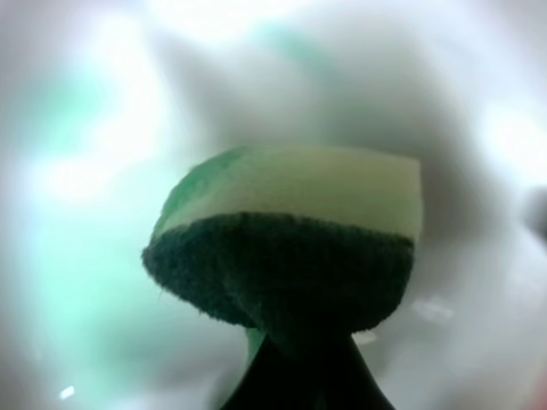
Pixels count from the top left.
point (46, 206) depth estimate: 0.09m
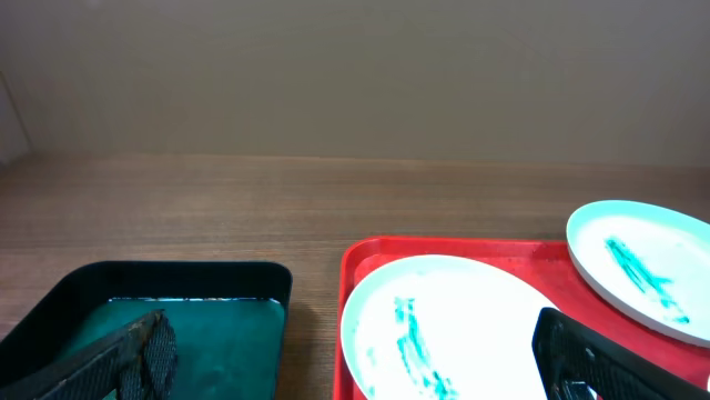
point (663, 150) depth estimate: 0.62m
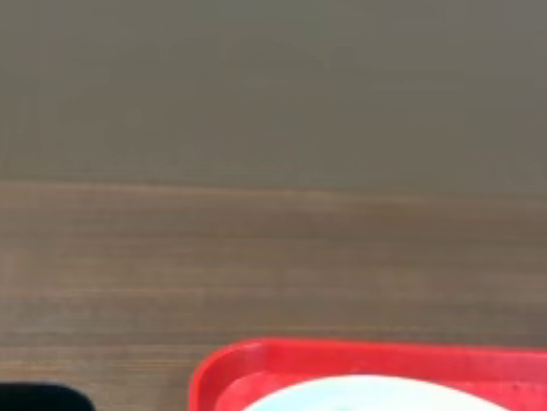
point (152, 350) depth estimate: 0.40m
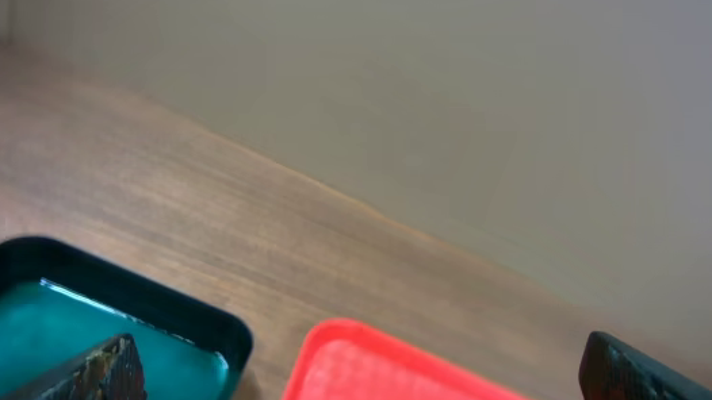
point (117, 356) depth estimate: 0.09m
